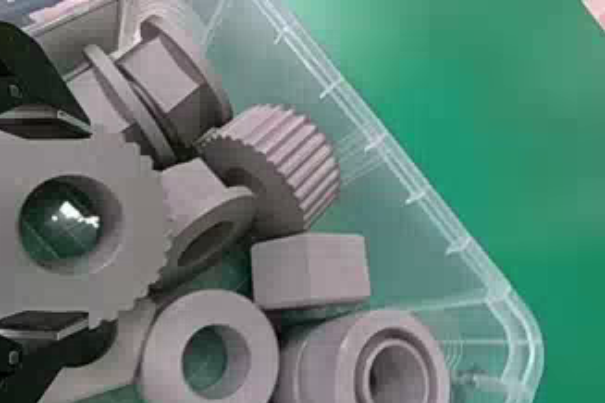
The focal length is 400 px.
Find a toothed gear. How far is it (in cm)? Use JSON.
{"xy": [269, 152], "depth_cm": 26.6}
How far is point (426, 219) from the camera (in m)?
0.283
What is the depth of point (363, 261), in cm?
29.7
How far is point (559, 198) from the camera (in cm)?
59.1
